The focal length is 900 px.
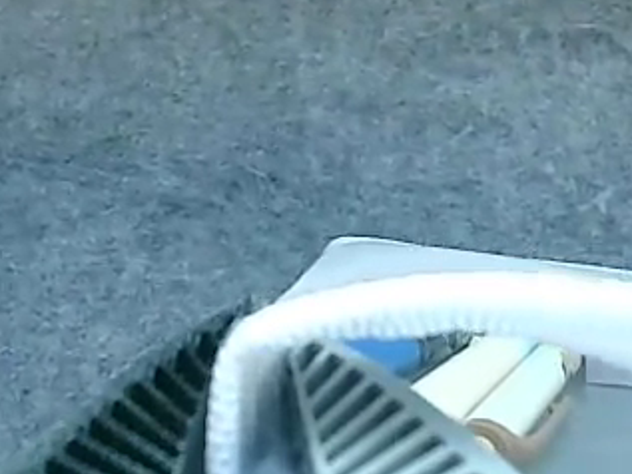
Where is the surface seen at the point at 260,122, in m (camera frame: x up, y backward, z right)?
(0.038, -0.296, -0.018)

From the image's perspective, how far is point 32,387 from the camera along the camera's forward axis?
0.889 feet

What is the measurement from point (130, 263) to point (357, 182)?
0.077 meters

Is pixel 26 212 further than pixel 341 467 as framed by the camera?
Yes

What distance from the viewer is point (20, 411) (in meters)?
0.269

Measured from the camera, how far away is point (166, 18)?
0.305 m

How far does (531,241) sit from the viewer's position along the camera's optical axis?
0.288 meters

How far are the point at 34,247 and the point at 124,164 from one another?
0.039 meters

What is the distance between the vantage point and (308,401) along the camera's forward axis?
0.111 meters

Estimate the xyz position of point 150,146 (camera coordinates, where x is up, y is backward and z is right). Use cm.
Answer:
(3.0, -29.2, -5.4)

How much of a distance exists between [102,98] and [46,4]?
4.2cm

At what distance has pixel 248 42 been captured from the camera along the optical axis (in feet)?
0.995

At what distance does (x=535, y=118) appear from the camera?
298mm

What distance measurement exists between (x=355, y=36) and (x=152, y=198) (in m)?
0.088

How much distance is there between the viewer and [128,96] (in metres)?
0.296

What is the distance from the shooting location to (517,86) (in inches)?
11.84

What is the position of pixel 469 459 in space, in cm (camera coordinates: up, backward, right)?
(-2.4, -9.9, 1.6)

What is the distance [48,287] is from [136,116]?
0.063 m

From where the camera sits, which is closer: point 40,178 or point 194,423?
point 194,423

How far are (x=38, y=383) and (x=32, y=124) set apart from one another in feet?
0.277

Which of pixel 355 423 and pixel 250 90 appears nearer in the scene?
pixel 355 423
